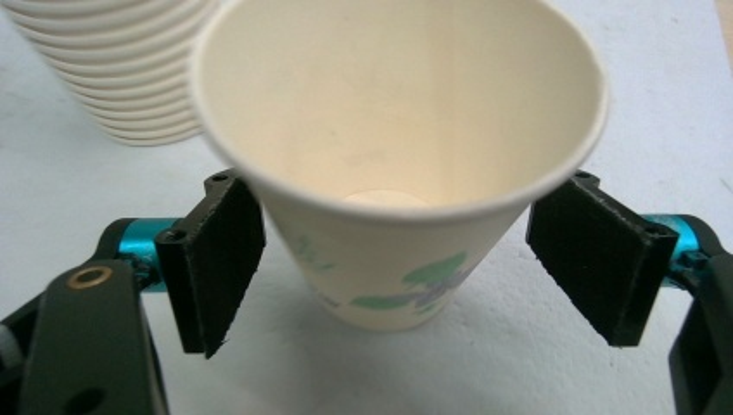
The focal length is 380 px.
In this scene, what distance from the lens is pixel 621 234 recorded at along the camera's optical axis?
7.1cm

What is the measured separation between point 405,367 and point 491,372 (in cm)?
2.6

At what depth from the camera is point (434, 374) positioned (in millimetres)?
111

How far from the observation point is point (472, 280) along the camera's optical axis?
0.13m

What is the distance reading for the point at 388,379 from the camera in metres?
0.11

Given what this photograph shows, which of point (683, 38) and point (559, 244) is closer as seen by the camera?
point (559, 244)

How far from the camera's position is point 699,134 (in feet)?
0.55

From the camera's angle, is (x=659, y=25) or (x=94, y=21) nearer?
(x=94, y=21)

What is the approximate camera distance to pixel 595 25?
0.720ft

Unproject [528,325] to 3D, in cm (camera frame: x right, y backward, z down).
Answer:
(5.1, -11.9, 3.8)

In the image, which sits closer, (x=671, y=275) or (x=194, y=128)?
(x=671, y=275)

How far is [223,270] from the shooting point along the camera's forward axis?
0.08 meters

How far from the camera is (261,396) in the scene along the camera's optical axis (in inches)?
4.21

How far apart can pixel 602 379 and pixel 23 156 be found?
234 mm

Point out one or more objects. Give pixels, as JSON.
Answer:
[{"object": "single paper cup", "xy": [393, 173]}]

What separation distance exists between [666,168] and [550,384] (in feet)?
0.36

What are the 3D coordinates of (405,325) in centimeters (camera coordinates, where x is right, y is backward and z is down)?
(1.2, -11.1, 3.5)

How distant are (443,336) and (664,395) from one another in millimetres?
64
